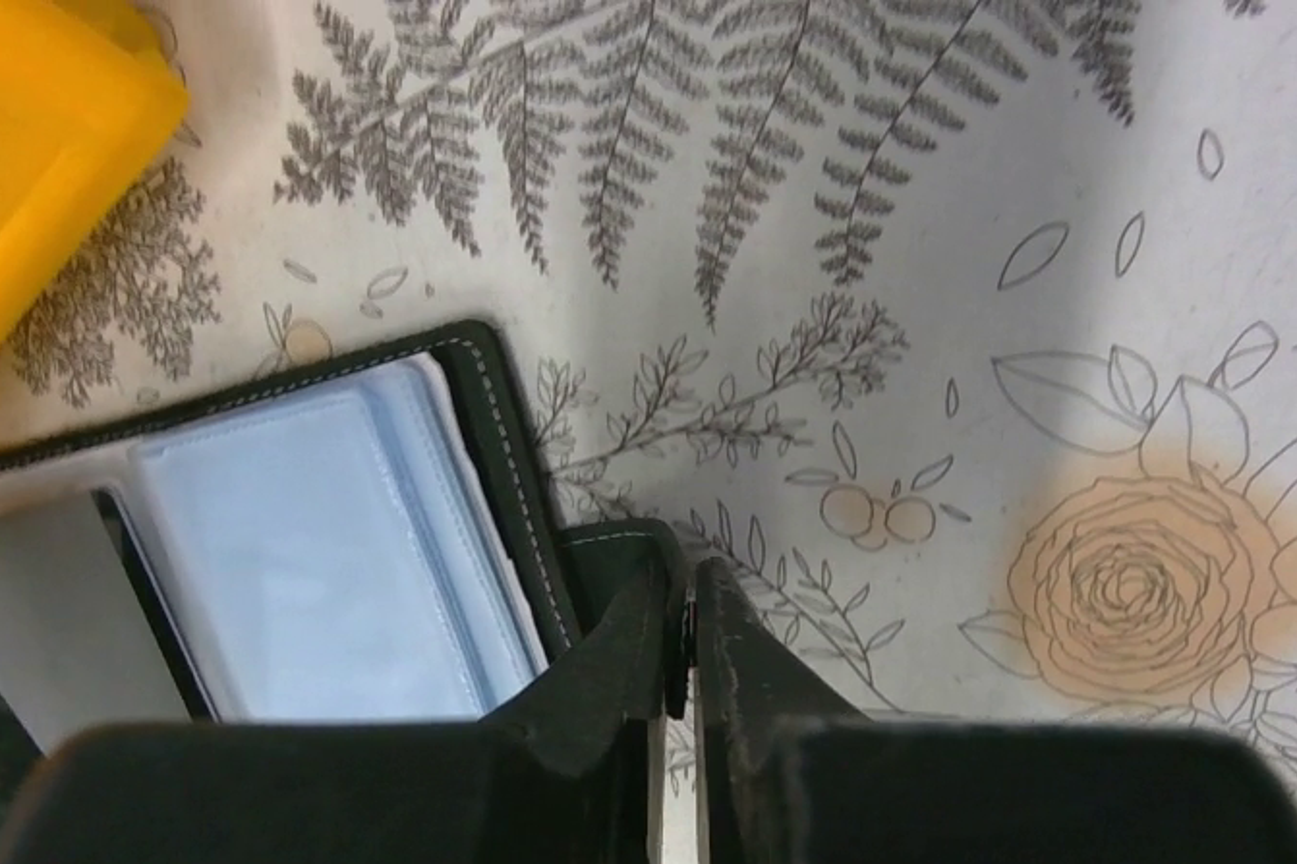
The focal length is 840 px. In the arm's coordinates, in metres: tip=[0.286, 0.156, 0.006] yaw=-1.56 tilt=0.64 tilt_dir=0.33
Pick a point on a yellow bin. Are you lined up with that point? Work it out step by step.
Yellow bin: pixel (20, 101)
Where the gripper would land if lowered straight down: (687, 567)
Error right in the image ≈ -0.084 m
Error up in the image ≈ 0.077 m
Image right, in the arm's axes = (cos(yaw), sin(yaw)) = (cos(-1.56), sin(-1.56)) = (0.011, -1.000)
Image up, in the arm's axes = (-sin(yaw), cos(yaw)) = (1.000, 0.011)
Move = error right · image right + error up · image up = -0.084 · (0.011, -1.000) + 0.077 · (1.000, 0.011) = (0.076, 0.085) m
New position = tip + move = (0.286, 0.156) + (0.076, 0.085) = (0.362, 0.241) m
Distance to move = √(0.076² + 0.085²) = 0.114 m
Lined up (within 0.02 m)? 0.114 ≥ 0.02, so no
